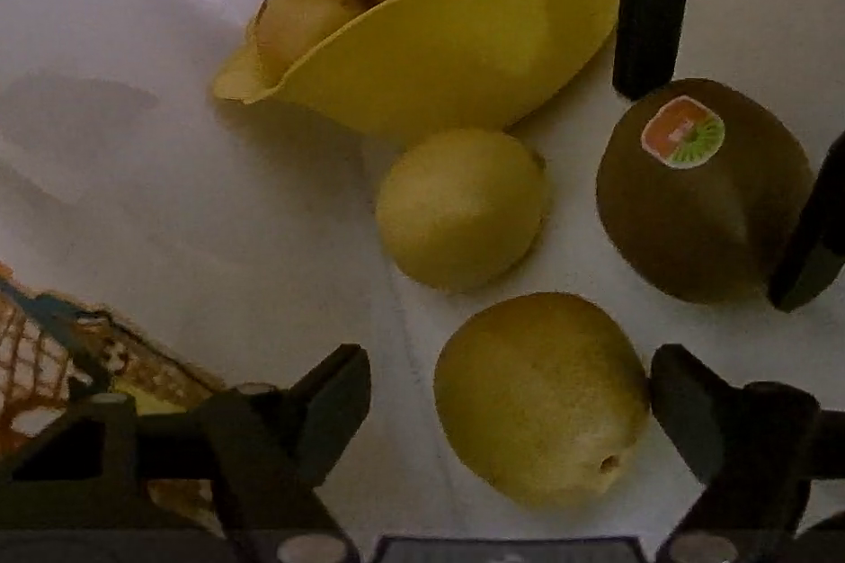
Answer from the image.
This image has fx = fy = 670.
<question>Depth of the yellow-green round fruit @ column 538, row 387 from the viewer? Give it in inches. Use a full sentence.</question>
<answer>The depth of the yellow-green round fruit @ column 538, row 387 is 5.5 in.</answer>
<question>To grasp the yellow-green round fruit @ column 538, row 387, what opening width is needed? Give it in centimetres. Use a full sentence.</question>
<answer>The yellow-green round fruit @ column 538, row 387 is roughly 4.8 cm across.</answer>
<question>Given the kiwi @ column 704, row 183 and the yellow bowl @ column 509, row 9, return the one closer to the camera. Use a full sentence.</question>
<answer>The kiwi @ column 704, row 183 and the yellow bowl @ column 509, row 9 differ in depth, and the closer of them is the kiwi.</answer>
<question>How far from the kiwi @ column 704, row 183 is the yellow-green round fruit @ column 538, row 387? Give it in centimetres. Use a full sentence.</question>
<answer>The actual distance between the yellow-green round fruit @ column 538, row 387 and the kiwi @ column 704, row 183 is close to 6.0 cm.</answer>
